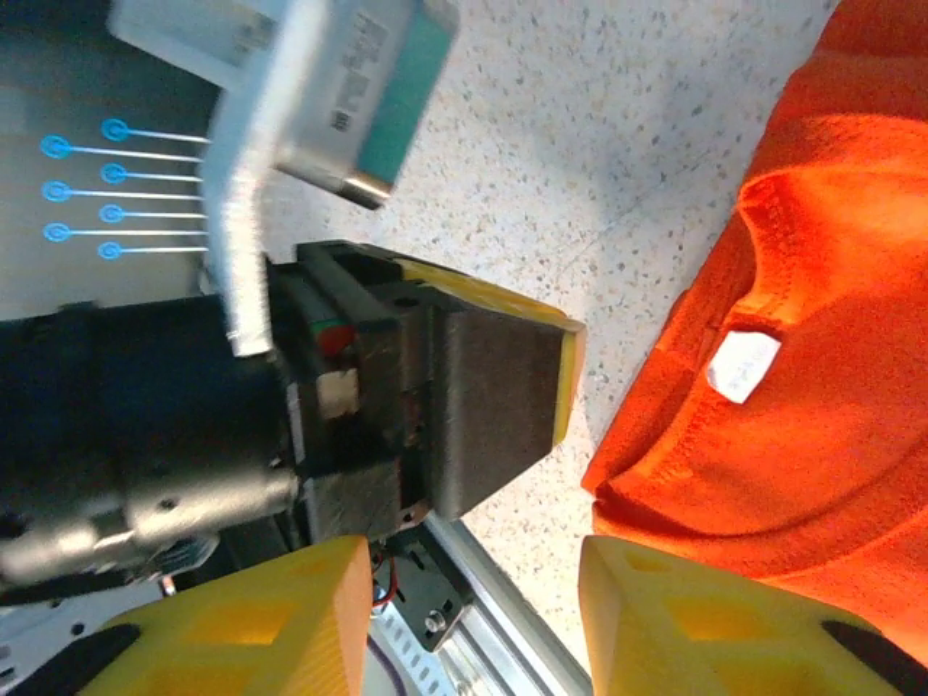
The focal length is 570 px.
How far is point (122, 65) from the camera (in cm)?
41.3
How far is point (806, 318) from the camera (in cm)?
18.6
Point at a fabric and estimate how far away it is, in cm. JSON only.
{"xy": [793, 489], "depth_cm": 19.2}
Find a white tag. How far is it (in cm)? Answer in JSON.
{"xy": [743, 361], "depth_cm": 19.7}
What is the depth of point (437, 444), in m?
0.14
